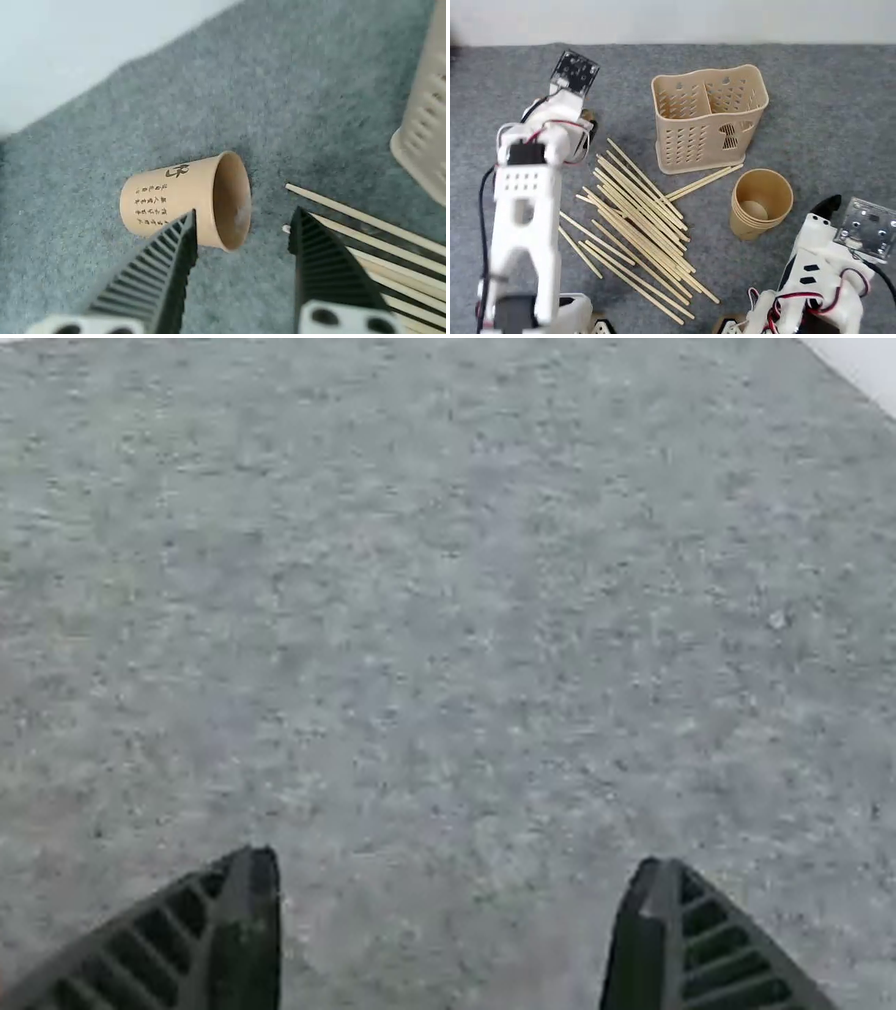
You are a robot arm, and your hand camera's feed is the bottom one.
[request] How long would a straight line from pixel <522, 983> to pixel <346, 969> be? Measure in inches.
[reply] Approx. 1.9 in
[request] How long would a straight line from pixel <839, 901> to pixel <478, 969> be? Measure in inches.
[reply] Approx. 4.5 in
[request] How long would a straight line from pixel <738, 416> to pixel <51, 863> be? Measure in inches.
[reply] Approx. 14.4 in
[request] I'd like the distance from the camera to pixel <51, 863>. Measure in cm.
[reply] Approx. 33.3 cm
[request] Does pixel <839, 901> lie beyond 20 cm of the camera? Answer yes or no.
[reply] Yes
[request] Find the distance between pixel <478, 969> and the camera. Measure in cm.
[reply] Approx. 33.3 cm
